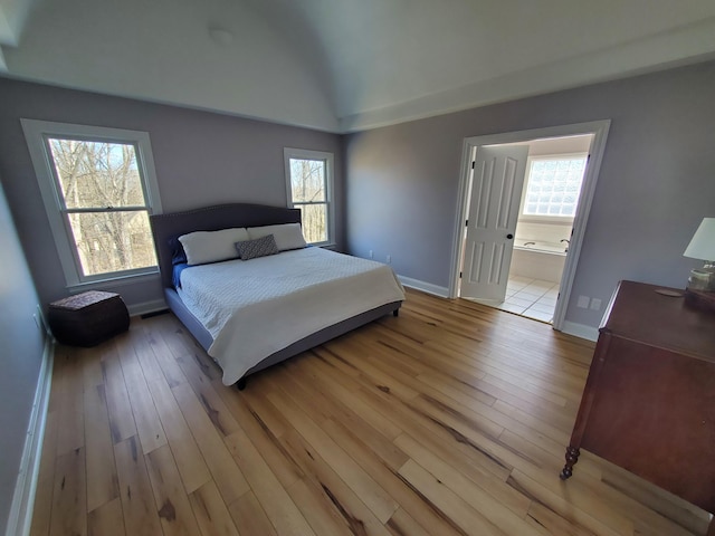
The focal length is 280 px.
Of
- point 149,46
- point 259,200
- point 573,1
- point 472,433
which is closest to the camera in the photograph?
point 472,433

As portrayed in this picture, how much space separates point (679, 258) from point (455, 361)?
1.94 m

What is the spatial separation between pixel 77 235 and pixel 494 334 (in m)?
4.32

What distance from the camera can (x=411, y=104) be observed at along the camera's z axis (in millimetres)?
3422

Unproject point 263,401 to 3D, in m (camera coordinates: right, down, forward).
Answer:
(-0.66, 0.93, 1.92)

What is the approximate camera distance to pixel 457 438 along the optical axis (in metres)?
1.64

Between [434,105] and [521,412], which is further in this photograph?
[434,105]

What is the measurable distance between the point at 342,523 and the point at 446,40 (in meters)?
3.64

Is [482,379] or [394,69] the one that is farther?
[394,69]

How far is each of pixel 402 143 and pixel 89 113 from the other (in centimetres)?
338

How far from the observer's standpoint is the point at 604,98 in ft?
7.64

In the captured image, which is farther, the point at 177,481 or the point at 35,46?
the point at 35,46

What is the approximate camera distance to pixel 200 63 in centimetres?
291

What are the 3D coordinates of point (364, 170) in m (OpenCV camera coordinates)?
(0.12, -1.56, 4.41)

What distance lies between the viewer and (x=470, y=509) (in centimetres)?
127

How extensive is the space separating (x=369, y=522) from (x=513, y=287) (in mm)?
3796

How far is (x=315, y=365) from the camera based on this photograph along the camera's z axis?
2.32 m

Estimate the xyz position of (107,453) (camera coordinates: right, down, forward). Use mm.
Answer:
(-1388, 1034, 1539)

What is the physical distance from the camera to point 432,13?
7.97 ft

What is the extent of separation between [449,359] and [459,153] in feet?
7.78

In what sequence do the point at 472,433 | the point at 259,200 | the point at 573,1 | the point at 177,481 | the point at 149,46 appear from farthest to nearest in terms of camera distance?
the point at 259,200 > the point at 149,46 > the point at 573,1 > the point at 472,433 > the point at 177,481

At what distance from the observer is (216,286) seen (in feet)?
7.73

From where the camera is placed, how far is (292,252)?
11.6 feet
